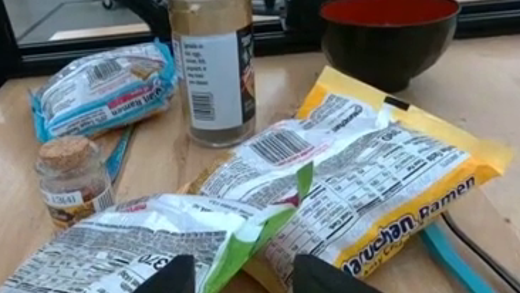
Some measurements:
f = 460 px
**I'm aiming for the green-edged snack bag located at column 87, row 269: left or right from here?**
left

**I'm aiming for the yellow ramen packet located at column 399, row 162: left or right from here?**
right

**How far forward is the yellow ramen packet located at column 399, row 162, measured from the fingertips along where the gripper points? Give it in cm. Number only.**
12

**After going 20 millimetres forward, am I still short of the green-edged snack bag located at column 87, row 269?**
Yes

